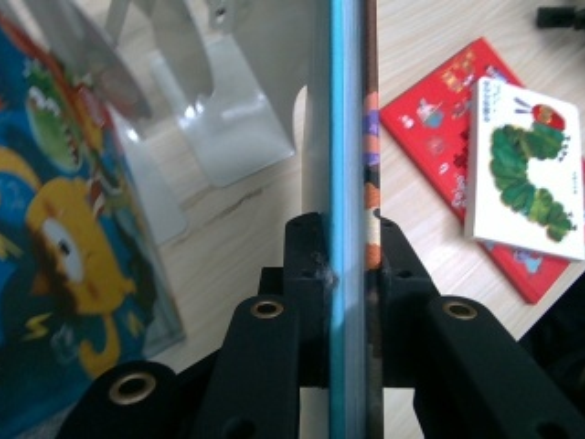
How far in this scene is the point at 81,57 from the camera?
285mm

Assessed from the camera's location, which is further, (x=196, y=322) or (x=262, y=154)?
(x=262, y=154)

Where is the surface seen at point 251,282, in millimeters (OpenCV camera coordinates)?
(-35, 54, 342)

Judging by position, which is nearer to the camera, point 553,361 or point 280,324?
point 280,324

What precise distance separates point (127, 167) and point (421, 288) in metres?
0.309

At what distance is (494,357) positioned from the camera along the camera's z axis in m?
0.059

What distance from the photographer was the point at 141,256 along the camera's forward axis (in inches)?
11.67

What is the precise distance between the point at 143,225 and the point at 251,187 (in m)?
0.097

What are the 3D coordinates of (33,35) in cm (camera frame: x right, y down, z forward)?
(-16.8, -11.9, 26.1)

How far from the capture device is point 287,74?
33.8 cm

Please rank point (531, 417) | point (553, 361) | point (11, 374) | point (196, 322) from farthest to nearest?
1. point (553, 361)
2. point (196, 322)
3. point (11, 374)
4. point (531, 417)

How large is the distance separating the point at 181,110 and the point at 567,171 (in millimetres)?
396

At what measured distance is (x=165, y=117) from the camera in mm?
358

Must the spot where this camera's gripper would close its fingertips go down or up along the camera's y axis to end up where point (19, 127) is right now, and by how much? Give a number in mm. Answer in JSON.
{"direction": "up", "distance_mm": 55}

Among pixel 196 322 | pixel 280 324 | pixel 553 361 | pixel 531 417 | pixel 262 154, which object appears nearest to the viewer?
pixel 531 417

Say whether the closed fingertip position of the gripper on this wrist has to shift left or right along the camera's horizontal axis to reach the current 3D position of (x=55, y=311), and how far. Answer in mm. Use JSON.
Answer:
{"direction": "left", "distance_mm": 120}

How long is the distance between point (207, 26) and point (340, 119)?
347 mm

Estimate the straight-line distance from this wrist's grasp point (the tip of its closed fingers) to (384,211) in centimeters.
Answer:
28.1

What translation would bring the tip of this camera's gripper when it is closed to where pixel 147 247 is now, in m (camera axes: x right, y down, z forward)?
(-0.126, 0.015, 0.199)

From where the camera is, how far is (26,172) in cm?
19.9

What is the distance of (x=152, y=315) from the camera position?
278 mm

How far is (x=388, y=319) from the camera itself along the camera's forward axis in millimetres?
79

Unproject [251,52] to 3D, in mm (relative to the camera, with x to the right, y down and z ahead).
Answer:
(-38, -156, 370)

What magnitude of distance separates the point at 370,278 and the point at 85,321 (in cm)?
17.4

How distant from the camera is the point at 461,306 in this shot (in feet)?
0.239

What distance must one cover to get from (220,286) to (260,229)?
0.060 metres

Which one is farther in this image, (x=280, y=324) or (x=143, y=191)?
(x=143, y=191)
